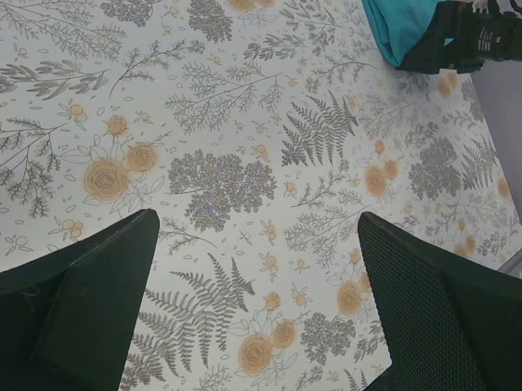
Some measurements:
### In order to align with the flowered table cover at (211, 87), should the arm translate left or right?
Left, that's it.

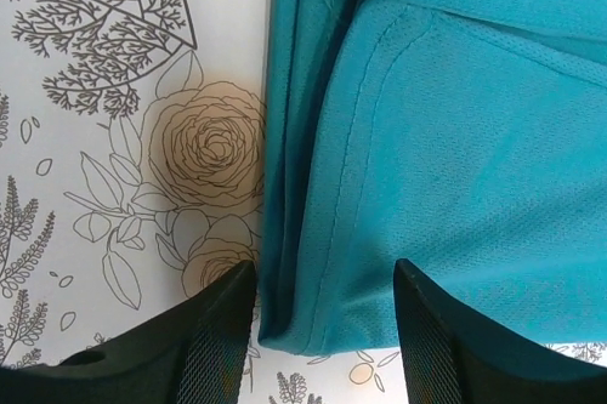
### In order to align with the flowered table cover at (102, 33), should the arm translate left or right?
Left, that's it.

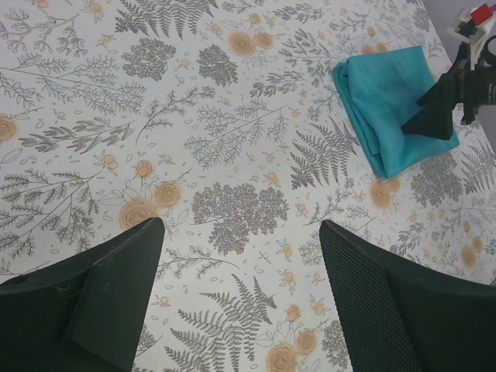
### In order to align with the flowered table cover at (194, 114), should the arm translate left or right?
Left, that's it.

